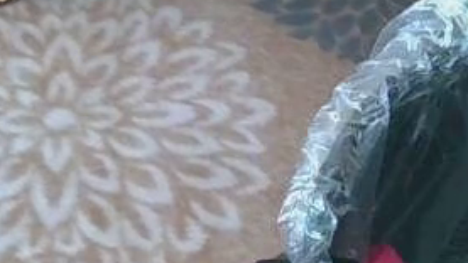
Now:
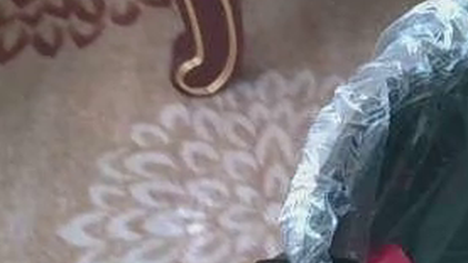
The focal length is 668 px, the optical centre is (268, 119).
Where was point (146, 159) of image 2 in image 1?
out of view
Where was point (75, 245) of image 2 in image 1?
out of view
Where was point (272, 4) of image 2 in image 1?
out of view
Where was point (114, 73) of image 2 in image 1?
out of view
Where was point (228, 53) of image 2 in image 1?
out of view
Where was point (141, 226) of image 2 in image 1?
out of view
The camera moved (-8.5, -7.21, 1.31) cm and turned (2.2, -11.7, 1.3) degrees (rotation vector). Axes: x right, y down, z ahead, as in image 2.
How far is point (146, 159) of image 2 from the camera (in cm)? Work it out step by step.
Match in image 1: out of view, so can't triangulate
Depth by eye: about 78.5 cm
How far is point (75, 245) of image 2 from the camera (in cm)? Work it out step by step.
Match in image 1: out of view, so can't triangulate
Depth by eye: about 70.7 cm
